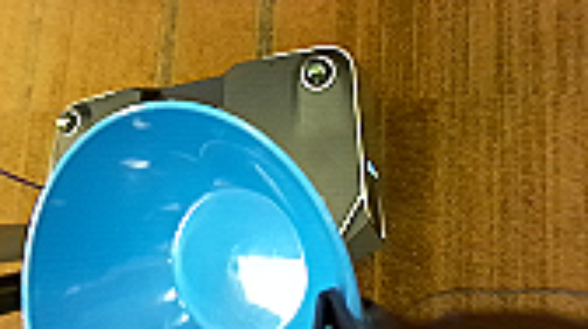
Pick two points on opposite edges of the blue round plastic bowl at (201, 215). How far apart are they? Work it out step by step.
True span ≈ 15.3 cm
Edges: (33, 215), (327, 215)
Span in pixels = 327 - 33 = 294 px
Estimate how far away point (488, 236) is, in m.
0.636
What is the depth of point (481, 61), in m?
0.671
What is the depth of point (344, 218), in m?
0.424
